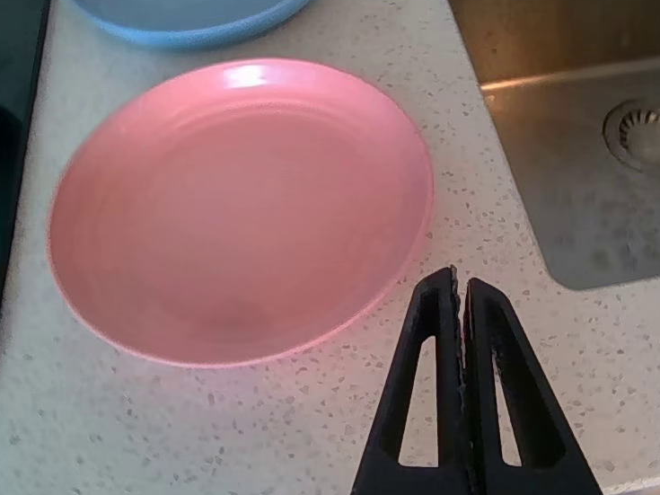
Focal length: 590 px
I'm curious how wide the pink plate at 238,206 is. Answer in millimeters. Close to 205 mm.
Guess how far the pink plate at 238,206 is from the lens. Answer in millimeters. 346 mm, roughly.
